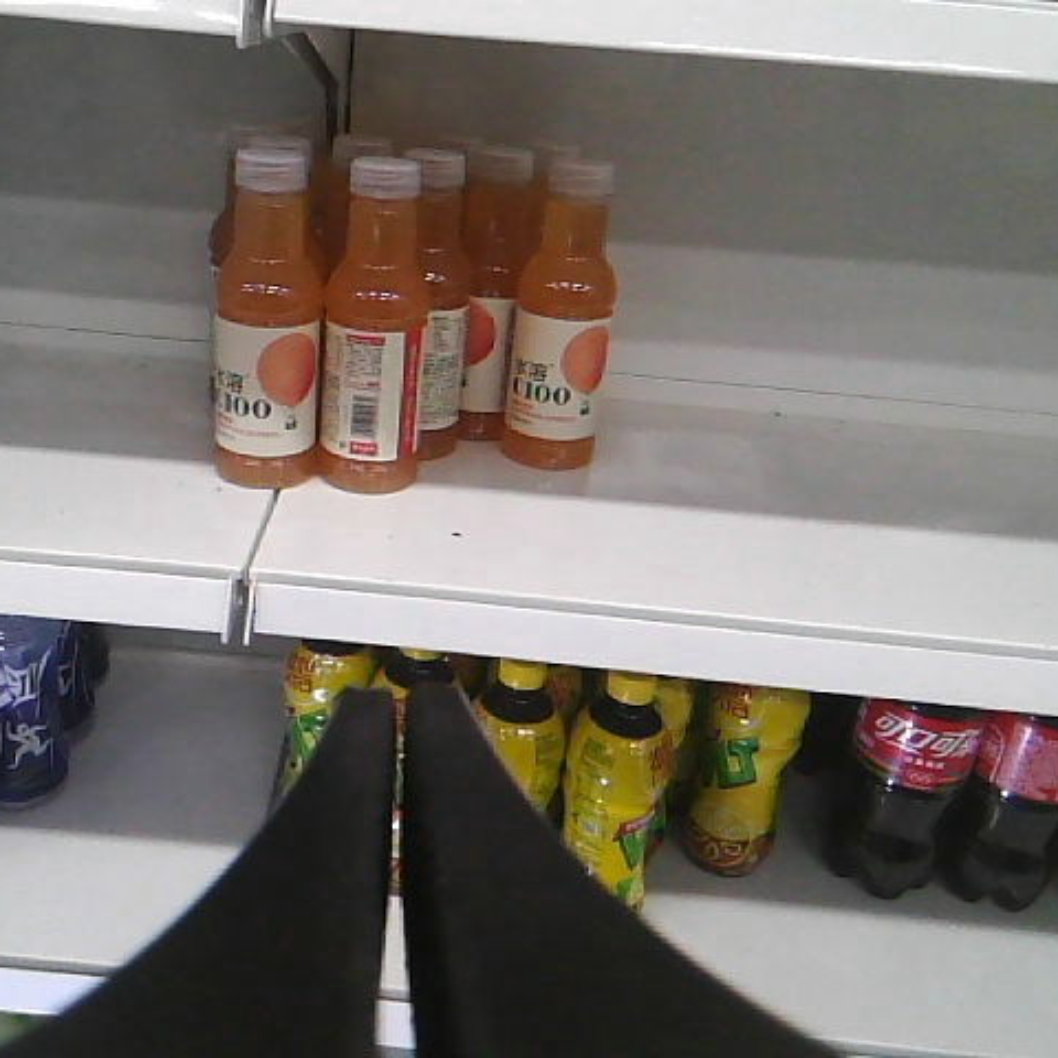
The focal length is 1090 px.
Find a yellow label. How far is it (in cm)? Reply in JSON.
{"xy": [616, 776], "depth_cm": 69.2}
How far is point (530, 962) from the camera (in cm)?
6.8
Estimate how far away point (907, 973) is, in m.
0.747
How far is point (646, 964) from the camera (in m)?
0.068
